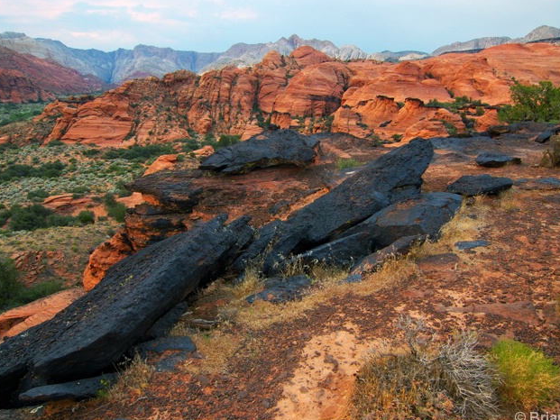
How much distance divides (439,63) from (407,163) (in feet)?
151

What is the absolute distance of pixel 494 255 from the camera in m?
4.91

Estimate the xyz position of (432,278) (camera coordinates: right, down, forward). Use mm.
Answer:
(2095, 945, 4542)

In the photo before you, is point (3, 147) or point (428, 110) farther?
point (3, 147)

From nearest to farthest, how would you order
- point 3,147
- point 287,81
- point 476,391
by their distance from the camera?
point 476,391 → point 3,147 → point 287,81

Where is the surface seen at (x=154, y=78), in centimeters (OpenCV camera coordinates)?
(-1769, -1863, 4876)

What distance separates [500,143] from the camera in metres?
13.0

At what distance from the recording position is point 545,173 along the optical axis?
8625 mm

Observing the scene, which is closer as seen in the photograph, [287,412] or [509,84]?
[287,412]

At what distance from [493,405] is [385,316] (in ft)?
4.86

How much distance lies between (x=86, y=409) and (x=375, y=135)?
27.0m

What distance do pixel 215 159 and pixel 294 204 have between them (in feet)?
10.0

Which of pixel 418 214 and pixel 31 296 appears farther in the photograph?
pixel 31 296

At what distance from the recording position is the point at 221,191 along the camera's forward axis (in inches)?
353

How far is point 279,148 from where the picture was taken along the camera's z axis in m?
10.3

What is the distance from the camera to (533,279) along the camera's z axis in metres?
4.16

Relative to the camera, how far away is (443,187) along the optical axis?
8.56m

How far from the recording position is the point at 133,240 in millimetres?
8630

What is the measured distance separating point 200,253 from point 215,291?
89 cm

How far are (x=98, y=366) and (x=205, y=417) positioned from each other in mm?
1343

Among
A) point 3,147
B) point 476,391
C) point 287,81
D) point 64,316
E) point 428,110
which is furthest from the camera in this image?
point 287,81

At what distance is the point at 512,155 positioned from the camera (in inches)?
437

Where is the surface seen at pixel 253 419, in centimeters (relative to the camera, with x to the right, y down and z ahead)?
(-22, 176, 287)
